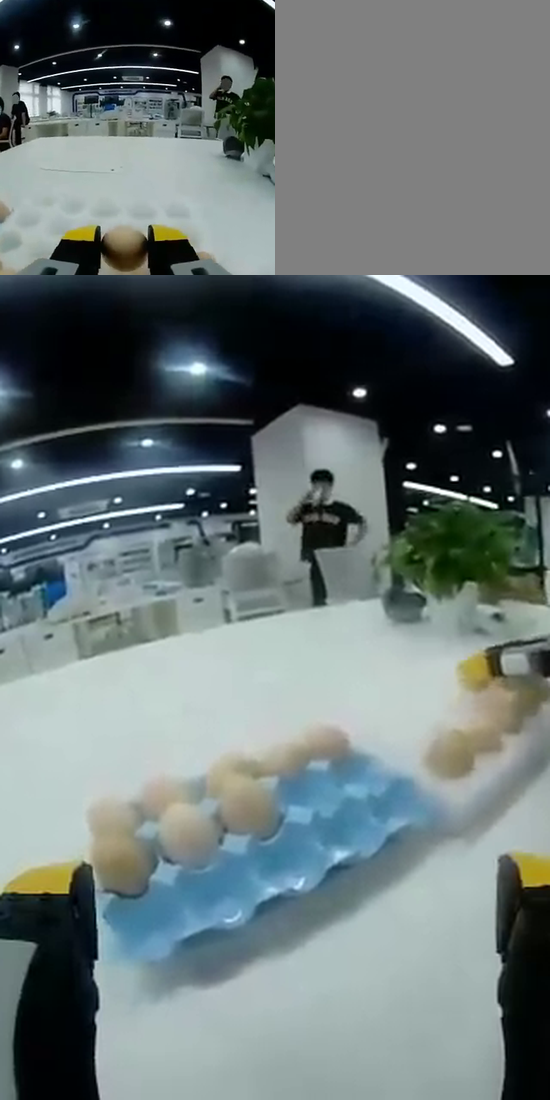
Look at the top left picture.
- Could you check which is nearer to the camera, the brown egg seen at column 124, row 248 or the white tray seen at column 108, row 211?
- The brown egg
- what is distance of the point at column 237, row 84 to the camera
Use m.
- 2.63 m
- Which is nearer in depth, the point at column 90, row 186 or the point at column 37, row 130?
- The point at column 90, row 186
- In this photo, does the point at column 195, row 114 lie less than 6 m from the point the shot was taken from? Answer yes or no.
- Yes
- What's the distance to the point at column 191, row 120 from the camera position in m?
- 2.84 m
